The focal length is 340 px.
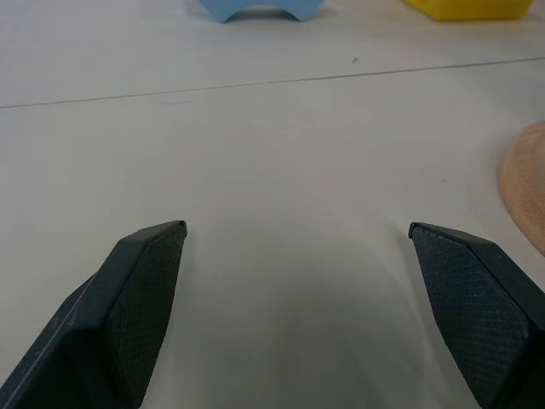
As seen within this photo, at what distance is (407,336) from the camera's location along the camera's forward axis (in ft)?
0.316

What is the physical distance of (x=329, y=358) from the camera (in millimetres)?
92

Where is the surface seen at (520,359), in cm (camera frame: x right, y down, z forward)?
(4.3, 2.7, 5.8)

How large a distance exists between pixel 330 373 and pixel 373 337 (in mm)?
17

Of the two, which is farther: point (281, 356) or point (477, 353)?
point (281, 356)

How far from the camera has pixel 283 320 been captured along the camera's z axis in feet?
0.324

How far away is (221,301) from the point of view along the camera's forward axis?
0.102 metres

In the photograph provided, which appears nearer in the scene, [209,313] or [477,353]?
[477,353]

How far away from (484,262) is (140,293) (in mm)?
71

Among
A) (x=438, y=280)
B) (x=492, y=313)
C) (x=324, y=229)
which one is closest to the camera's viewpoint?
(x=492, y=313)

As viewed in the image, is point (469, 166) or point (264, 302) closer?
point (264, 302)

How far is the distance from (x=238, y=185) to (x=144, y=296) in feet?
0.248

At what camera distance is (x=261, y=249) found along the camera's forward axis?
0.116 meters

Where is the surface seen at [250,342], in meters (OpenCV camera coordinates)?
(-0.006, 0.038, 0.094)

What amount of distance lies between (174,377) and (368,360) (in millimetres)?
52

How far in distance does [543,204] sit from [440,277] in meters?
0.080

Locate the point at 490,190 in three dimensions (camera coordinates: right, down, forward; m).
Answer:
(0.096, -0.007, 0.147)

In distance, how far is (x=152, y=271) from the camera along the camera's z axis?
75mm

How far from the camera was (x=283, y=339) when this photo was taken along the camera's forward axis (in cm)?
9.5

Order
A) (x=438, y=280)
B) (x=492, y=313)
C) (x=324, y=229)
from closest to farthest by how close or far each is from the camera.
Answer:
1. (x=492, y=313)
2. (x=438, y=280)
3. (x=324, y=229)

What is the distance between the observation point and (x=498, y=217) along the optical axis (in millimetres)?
136

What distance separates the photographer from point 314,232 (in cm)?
12.3

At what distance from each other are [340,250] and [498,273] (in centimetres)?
5.6
